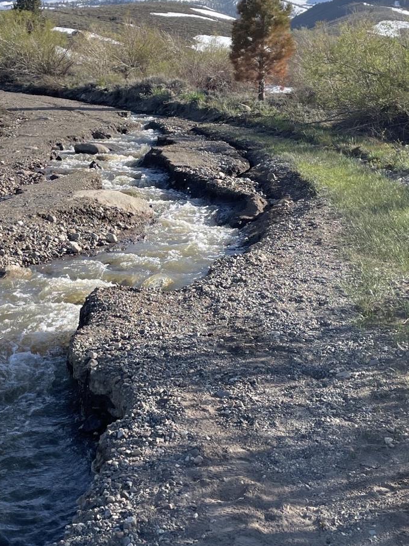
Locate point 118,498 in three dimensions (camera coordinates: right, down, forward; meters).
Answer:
(-0.65, 1.66, 4.95)

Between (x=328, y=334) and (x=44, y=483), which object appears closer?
(x=44, y=483)

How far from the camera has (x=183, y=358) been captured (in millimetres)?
7151

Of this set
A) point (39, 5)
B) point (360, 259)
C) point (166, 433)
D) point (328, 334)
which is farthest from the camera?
point (39, 5)

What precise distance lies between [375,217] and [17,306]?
6624 mm

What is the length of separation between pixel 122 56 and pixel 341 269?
152 feet

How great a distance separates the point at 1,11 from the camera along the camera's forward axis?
56409 millimetres

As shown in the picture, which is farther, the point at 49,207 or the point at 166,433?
the point at 49,207

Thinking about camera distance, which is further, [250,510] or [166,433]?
[166,433]

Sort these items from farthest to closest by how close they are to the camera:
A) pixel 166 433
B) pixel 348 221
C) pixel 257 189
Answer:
pixel 257 189 → pixel 348 221 → pixel 166 433

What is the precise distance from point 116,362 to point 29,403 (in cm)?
111

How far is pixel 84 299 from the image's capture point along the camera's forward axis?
10.1 meters

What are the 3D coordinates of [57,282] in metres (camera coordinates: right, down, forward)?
(-2.41, 0.15, 10.81)

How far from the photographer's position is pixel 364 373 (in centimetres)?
665

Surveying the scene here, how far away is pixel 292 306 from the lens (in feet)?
27.9

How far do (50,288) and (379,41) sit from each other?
64.3 feet

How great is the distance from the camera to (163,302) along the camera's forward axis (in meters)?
9.03

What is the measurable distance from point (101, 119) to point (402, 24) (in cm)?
1393

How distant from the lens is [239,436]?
5664 millimetres

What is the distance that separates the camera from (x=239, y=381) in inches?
259

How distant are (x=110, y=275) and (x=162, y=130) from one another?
18.7 metres

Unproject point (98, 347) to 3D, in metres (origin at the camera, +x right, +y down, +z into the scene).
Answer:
(-1.23, 0.85, 7.66)

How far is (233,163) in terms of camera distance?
20.6 metres
